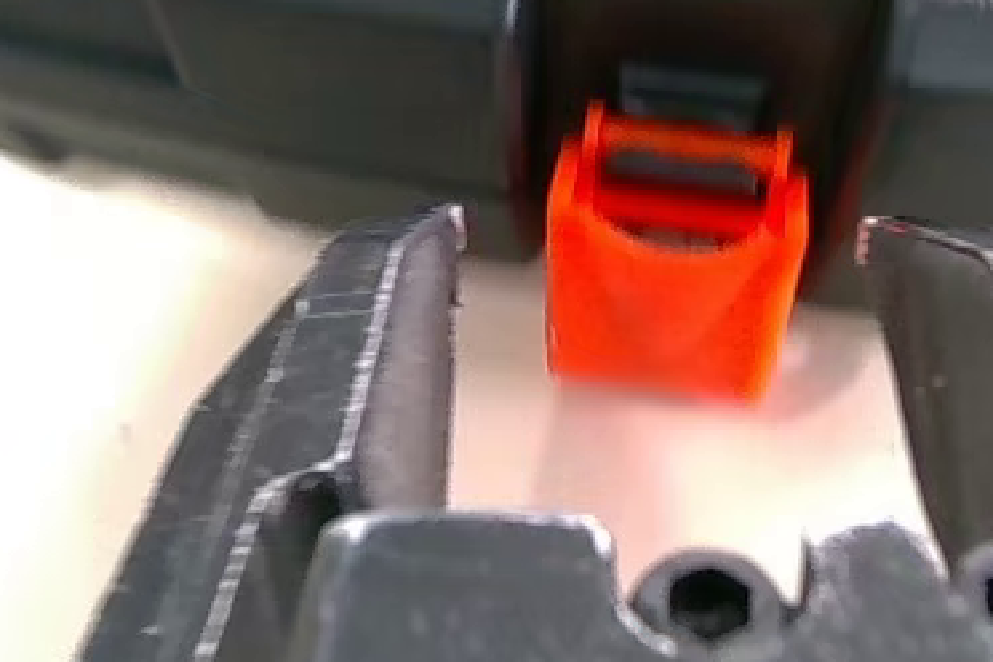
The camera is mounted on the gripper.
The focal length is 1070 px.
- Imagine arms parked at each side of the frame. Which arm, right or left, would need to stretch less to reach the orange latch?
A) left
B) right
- B
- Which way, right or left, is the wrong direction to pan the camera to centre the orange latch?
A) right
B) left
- B
